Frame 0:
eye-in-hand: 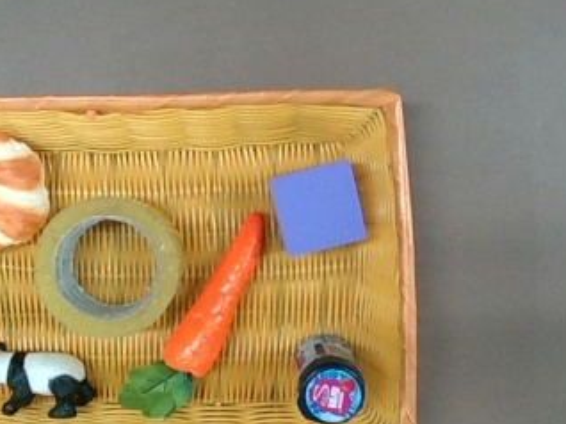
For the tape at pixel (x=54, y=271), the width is 12 centimeters.
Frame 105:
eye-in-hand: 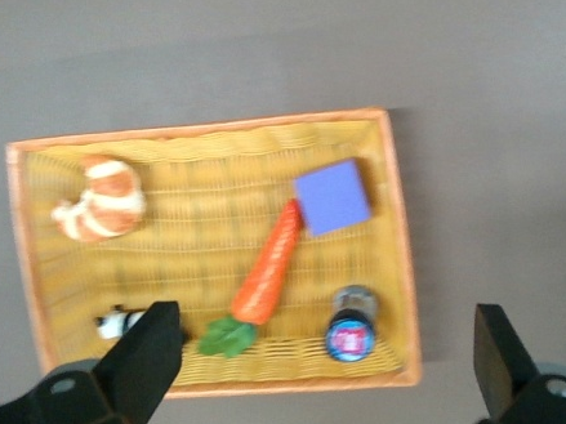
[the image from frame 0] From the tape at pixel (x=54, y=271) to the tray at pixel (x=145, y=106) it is 15 centimeters.
